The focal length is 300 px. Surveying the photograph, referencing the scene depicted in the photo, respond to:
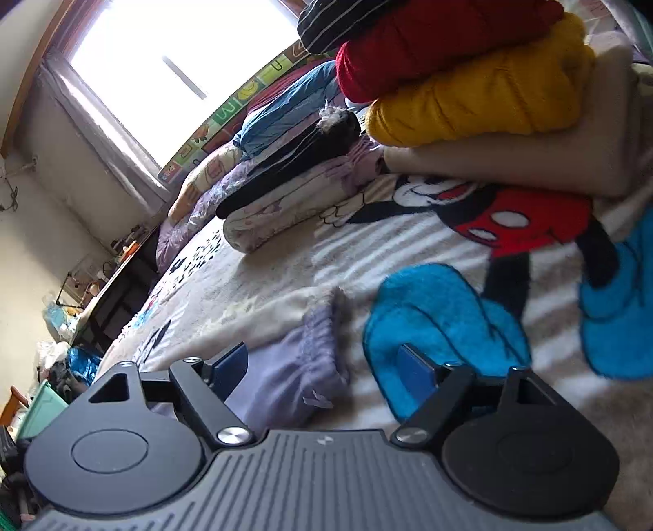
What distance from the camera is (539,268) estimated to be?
0.398 ft

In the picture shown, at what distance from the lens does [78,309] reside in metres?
1.540

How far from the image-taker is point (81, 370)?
3.668ft

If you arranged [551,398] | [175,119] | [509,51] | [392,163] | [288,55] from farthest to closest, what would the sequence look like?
[175,119], [288,55], [392,163], [509,51], [551,398]

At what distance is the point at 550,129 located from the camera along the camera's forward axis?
0.118 meters

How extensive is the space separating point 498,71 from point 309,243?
24.7 centimetres

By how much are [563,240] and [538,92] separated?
7.8cm

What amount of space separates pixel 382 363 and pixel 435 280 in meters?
0.055

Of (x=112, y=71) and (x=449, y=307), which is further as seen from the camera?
(x=112, y=71)

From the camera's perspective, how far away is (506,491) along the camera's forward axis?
35 mm

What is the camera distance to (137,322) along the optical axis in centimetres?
88.0

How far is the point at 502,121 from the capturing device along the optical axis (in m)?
0.137

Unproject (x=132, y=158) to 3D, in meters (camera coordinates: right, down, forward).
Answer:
(-1.151, -0.710, 1.483)

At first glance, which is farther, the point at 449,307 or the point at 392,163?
the point at 392,163

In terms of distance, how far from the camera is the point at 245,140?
3.637 feet

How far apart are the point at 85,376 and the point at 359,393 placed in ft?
5.320

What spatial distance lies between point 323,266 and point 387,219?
7.0 centimetres

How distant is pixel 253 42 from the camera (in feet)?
4.263

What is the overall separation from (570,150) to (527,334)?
0.105 meters

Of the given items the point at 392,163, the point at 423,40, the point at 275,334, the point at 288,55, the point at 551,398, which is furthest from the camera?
the point at 288,55

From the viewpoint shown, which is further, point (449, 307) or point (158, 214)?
point (158, 214)

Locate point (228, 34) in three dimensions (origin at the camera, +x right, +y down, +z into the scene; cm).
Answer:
(-53.3, -135.9, 125.6)

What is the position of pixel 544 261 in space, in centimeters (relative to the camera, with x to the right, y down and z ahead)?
(10.9, -0.7, 12.2)
